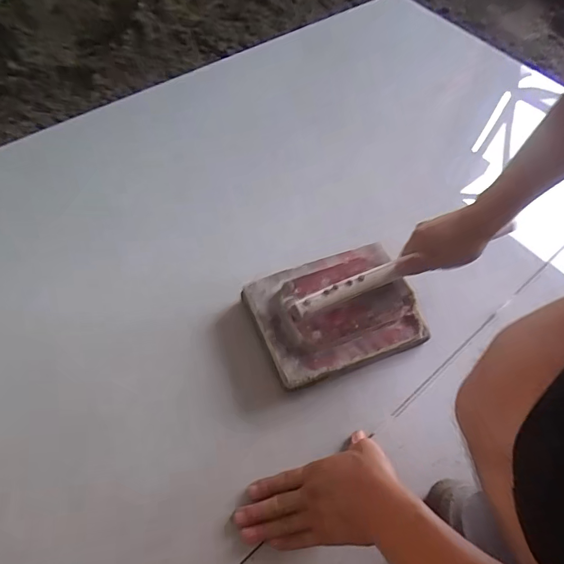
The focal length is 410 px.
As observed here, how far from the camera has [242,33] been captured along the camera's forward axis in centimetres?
96.6

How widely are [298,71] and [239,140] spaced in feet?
0.890

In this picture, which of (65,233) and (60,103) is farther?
(60,103)

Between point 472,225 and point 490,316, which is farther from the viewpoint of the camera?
point 490,316

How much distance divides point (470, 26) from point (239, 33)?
607mm

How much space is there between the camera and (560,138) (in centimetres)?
47.7

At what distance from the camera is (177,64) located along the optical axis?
2.824ft

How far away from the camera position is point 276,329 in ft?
1.724

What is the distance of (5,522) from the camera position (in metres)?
0.433

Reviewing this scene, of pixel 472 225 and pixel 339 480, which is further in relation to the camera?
pixel 472 225

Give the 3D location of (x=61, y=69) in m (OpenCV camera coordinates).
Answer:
(-0.413, -0.399, 0.776)

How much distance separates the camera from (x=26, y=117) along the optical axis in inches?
28.99

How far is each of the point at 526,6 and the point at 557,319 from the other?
1275mm

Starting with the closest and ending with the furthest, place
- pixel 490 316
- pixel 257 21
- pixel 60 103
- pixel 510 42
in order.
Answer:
pixel 490 316 → pixel 60 103 → pixel 257 21 → pixel 510 42

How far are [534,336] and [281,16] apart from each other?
1063 mm

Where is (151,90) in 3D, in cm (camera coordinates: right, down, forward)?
(-25.9, -38.0, 82.3)

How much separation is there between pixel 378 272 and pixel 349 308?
0.060m

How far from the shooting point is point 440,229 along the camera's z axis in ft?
1.757

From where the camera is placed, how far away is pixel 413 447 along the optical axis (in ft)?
1.655

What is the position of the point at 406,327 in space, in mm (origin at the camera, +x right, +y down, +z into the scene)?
(166, 61, 550)

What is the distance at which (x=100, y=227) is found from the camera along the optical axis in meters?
0.709

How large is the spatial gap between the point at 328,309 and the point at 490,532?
0.286 meters

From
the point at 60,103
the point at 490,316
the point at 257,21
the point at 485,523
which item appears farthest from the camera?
the point at 257,21
